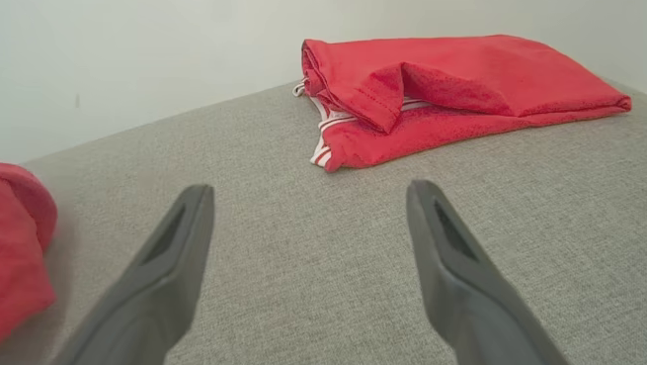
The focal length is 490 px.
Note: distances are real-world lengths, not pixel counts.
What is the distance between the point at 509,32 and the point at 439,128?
18.91 inches

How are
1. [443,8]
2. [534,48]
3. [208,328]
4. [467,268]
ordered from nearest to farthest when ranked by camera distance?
[467,268] → [208,328] → [534,48] → [443,8]

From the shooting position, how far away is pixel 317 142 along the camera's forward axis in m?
0.354

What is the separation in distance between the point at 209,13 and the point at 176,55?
0.224 ft

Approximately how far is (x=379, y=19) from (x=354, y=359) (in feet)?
1.802

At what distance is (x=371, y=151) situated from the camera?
0.315 meters

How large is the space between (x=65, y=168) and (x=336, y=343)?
0.299 meters

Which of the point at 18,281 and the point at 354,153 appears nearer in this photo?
the point at 18,281

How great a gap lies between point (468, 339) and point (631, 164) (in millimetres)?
258

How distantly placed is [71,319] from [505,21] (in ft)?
2.231

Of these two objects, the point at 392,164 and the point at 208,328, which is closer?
the point at 208,328

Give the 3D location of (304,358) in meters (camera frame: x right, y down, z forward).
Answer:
(-0.008, 0.075, 0.208)

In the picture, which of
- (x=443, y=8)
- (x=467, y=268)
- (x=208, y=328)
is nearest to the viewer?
(x=467, y=268)

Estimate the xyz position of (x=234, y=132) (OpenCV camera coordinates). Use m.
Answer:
(-0.073, -0.042, 0.404)

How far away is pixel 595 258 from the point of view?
22.8 cm

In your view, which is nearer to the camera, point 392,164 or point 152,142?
point 392,164

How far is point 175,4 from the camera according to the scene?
59.3cm

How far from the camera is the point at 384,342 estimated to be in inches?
8.18

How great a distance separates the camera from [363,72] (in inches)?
13.15

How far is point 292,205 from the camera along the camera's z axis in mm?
293

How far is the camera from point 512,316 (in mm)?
74

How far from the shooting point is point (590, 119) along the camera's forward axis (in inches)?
12.85

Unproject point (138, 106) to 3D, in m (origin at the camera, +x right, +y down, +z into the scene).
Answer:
(-0.240, -0.100, 0.637)
